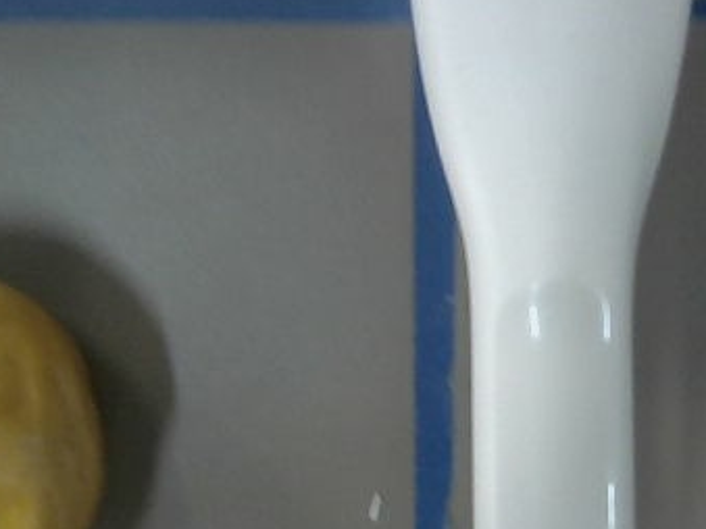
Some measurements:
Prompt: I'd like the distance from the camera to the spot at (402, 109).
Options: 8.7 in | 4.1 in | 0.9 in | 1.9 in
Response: 8.7 in

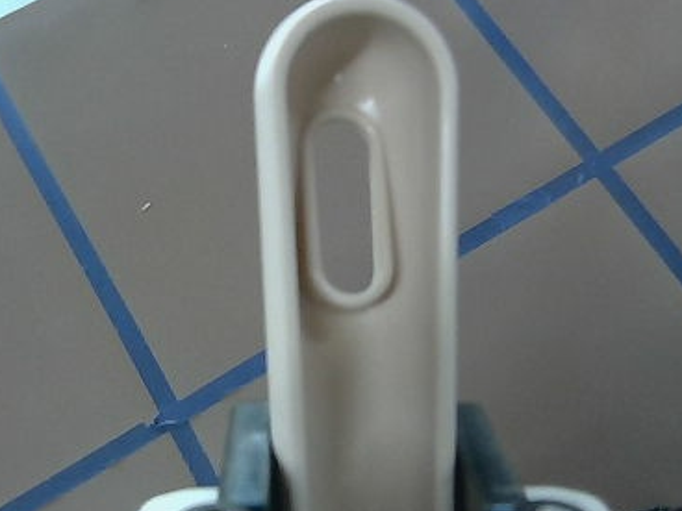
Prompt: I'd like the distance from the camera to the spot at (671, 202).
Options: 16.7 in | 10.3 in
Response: 16.7 in

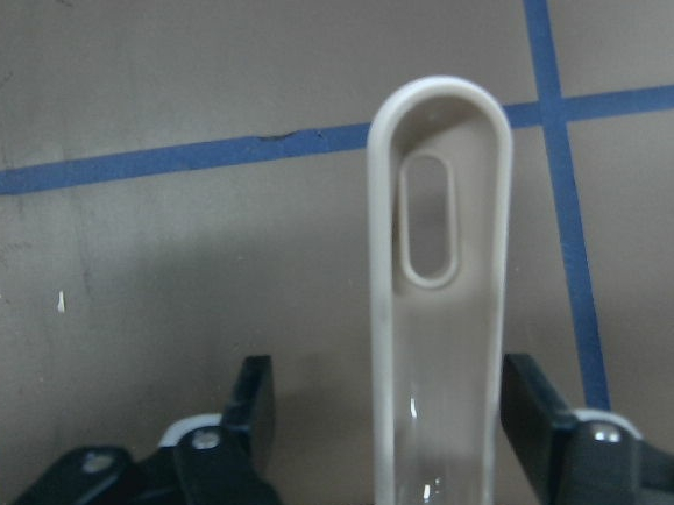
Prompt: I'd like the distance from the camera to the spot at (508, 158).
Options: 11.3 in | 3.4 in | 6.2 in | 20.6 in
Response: 6.2 in

